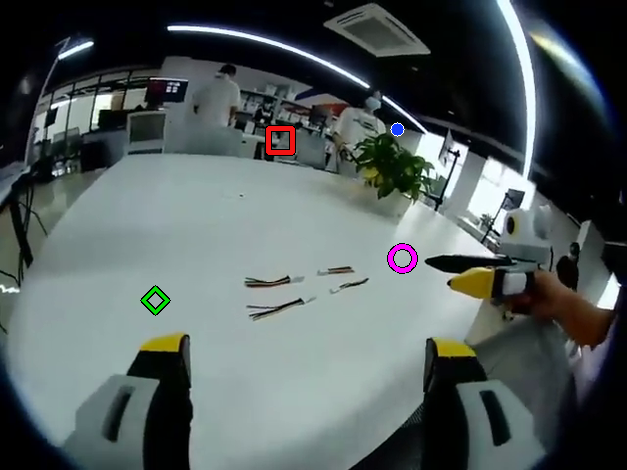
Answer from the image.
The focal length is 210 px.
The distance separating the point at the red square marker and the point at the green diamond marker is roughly 3.05 m.
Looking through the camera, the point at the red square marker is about 2.77 m away.
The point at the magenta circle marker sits 0.49 m from the camera.
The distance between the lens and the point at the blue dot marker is 5.48 m.
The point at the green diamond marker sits 0.19 m from the camera.
